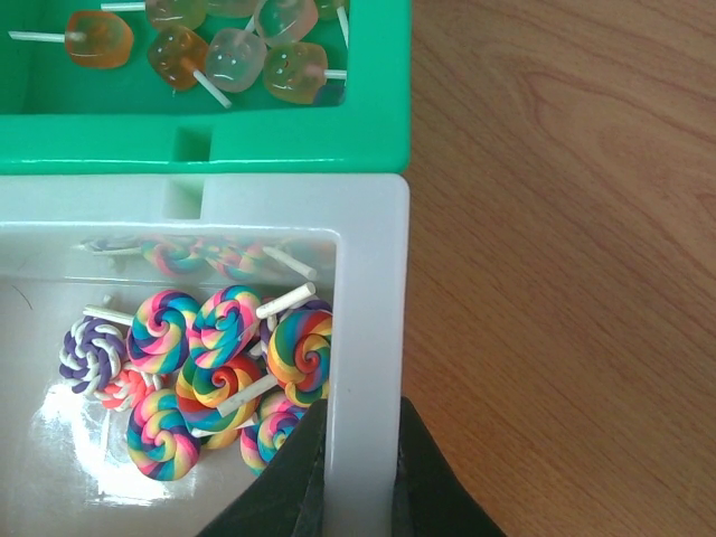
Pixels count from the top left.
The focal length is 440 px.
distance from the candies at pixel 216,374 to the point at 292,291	3.3 centimeters
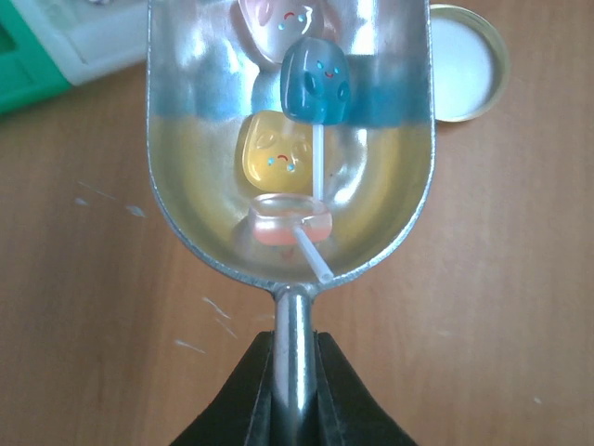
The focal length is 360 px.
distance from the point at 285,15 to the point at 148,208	16.0 centimeters
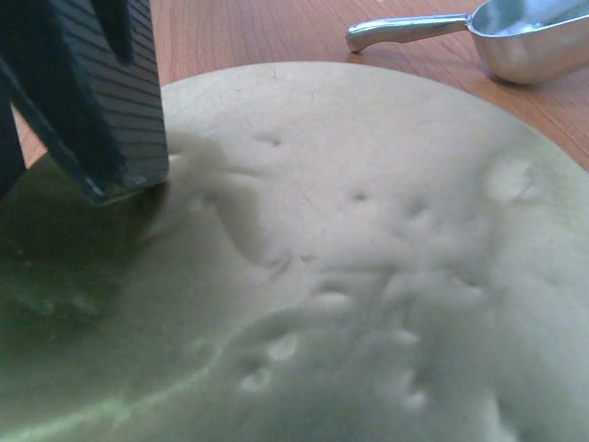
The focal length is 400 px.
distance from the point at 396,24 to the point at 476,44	4.4 centimeters
